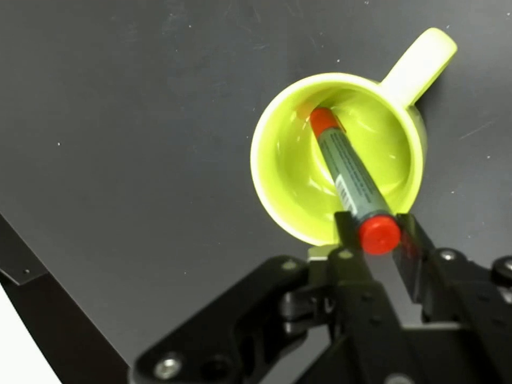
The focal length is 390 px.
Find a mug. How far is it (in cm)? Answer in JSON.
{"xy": [260, 165], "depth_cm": 20.3}
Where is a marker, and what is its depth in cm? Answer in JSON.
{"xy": [349, 168], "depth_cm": 18.3}
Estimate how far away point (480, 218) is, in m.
0.27
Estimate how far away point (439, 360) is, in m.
0.09
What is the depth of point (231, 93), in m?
0.31
